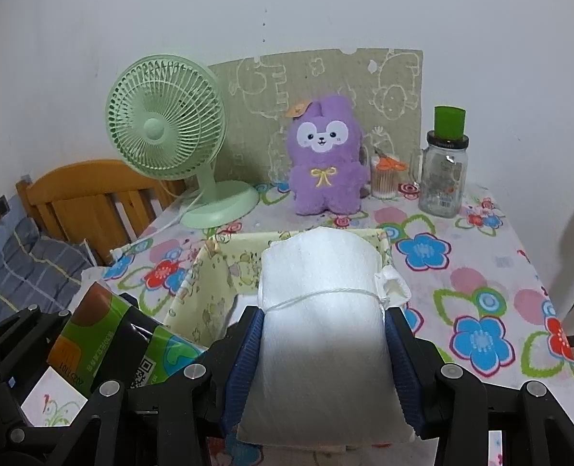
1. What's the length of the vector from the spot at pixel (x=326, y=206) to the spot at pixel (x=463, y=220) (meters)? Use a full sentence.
As the crow flies, the spot at pixel (x=326, y=206) to the spot at pixel (x=463, y=220) is 0.246 meters.
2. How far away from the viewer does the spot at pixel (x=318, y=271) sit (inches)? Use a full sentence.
The spot at pixel (x=318, y=271) appears at a camera distance of 4.4 inches.
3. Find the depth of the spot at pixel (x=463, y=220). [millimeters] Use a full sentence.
The distance between the lens and the spot at pixel (x=463, y=220) is 448 millimeters.
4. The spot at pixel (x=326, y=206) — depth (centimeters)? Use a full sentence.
The spot at pixel (x=326, y=206) is at a depth of 51.6 centimeters.
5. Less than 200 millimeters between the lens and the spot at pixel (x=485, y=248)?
No.
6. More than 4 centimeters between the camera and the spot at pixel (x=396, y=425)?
Yes.
